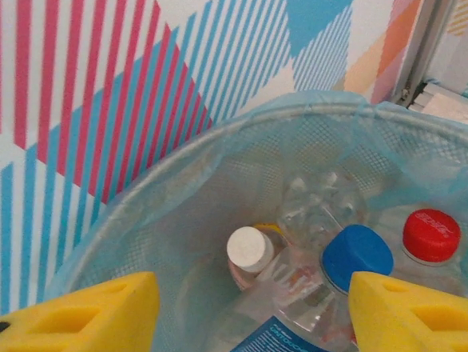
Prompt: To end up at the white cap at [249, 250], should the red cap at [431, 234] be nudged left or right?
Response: left

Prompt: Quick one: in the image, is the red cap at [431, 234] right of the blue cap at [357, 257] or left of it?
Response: right

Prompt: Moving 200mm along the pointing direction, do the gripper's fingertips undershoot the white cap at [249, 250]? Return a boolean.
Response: false

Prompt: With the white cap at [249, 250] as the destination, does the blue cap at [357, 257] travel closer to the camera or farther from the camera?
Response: farther

